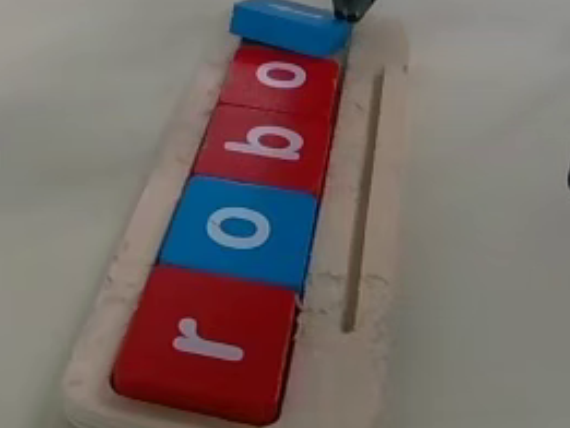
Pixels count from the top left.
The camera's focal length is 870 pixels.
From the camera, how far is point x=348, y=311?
0.194 m
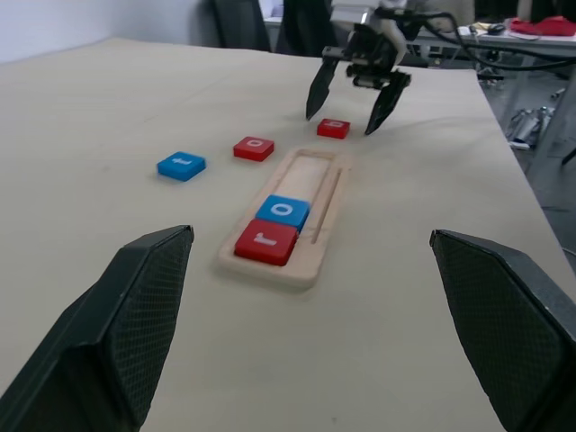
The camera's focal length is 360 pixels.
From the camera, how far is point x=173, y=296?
0.087 m
